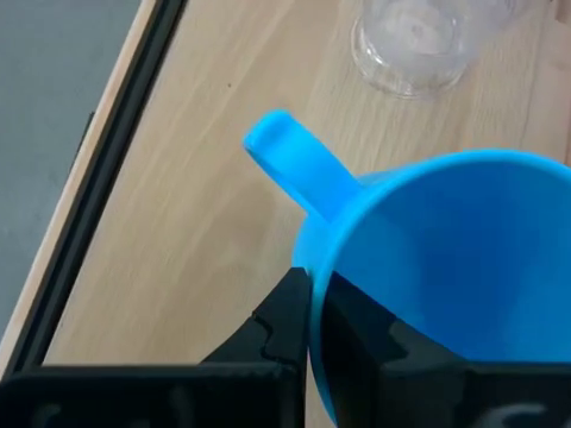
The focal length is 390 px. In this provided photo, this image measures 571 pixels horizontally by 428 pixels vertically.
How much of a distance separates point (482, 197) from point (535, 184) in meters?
0.016

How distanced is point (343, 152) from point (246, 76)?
0.234 ft

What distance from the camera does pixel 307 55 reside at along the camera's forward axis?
0.229 meters

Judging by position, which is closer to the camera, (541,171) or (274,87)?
(541,171)

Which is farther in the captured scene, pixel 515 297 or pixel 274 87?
pixel 274 87

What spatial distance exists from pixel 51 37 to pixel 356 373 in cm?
167.3

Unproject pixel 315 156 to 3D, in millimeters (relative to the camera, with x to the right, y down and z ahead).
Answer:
(8, -16, 110)

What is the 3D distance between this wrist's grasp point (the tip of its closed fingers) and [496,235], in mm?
65

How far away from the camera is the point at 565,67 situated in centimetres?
39.9

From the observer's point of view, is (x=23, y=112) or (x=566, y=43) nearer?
(x=566, y=43)

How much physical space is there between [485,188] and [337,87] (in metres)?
0.133

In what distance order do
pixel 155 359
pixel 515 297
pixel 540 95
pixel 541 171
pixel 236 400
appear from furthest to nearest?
pixel 540 95 > pixel 155 359 > pixel 515 297 > pixel 541 171 > pixel 236 400

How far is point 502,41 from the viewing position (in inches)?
9.33

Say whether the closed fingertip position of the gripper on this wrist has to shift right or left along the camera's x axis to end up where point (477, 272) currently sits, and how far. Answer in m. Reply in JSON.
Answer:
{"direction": "right", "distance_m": 0.060}

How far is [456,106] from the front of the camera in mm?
228

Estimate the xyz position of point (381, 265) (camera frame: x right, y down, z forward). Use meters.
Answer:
(0.034, 0.019, 0.138)

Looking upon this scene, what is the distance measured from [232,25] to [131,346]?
0.190m

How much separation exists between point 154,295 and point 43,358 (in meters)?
0.067

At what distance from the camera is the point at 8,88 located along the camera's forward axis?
1.301 meters

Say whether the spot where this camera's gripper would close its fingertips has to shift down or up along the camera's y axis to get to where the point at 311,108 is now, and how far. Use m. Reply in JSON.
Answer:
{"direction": "up", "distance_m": 0.081}

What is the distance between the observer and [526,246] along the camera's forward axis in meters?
0.123

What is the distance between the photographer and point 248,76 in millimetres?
224

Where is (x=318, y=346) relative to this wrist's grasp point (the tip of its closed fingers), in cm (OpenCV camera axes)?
(0.0, 1.0, -2.1)

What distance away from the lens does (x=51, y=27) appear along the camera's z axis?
1.358 metres

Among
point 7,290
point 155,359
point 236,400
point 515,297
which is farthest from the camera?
point 7,290

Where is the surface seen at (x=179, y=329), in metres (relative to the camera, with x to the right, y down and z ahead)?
(-0.055, 0.060, 0.197)

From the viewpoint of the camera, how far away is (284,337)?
66 mm
